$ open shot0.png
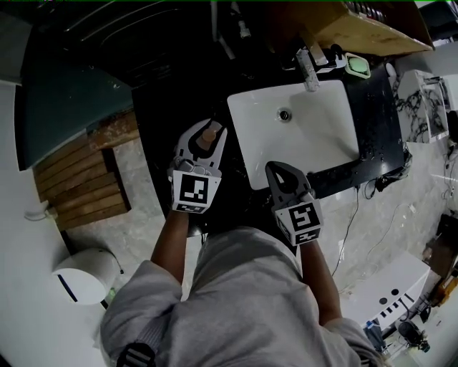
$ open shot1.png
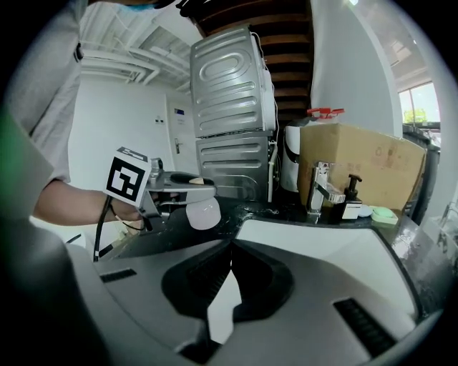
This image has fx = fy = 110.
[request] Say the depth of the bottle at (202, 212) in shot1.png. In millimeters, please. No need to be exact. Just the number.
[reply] 220
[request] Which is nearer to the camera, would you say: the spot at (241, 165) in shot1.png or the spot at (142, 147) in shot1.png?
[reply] spot at (241, 165) in shot1.png
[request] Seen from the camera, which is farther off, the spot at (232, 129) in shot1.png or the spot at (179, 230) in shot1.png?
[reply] spot at (232, 129) in shot1.png
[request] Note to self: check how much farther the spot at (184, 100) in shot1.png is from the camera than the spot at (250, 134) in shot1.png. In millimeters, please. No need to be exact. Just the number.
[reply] 1470
